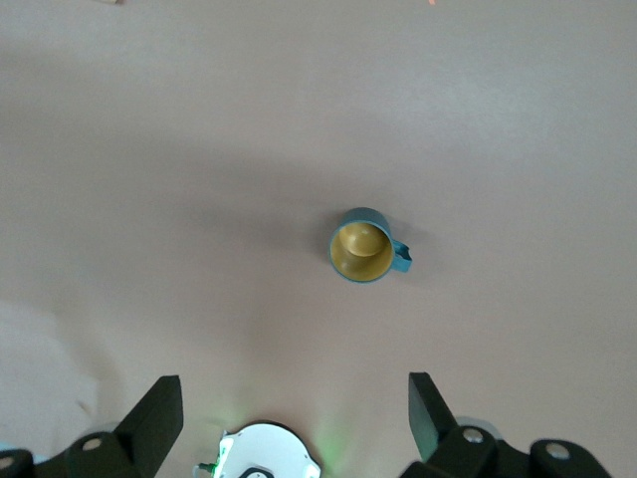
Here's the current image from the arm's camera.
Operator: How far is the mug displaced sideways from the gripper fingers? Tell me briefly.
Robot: Just about 3.0 in to the right.
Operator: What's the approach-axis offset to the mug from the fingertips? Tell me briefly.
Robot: 15.5 in from the fingertips.
